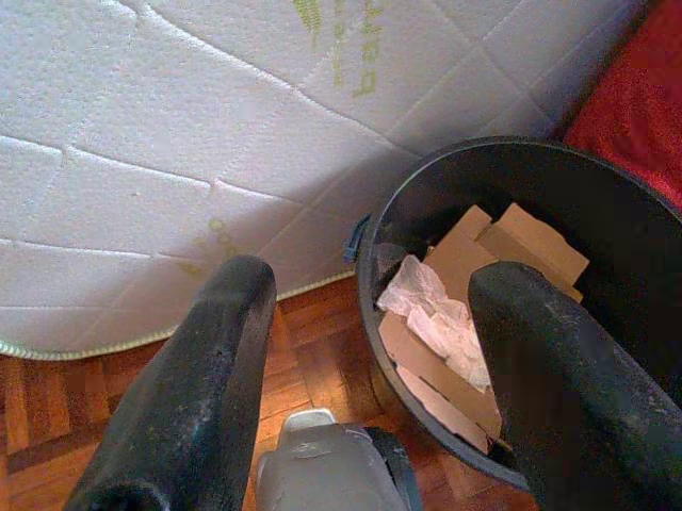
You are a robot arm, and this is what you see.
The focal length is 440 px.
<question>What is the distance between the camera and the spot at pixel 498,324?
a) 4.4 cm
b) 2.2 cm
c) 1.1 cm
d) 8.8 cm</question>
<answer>d</answer>
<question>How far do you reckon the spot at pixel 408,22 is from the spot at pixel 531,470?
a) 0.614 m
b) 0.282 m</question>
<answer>b</answer>
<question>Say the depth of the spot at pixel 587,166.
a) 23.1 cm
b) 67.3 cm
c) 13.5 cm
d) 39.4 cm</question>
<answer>d</answer>
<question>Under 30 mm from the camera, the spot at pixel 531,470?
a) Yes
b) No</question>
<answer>b</answer>
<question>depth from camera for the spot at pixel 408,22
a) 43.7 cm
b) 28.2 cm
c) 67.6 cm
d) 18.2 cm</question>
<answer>b</answer>
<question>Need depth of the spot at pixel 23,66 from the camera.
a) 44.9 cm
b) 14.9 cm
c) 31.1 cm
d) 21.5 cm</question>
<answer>d</answer>
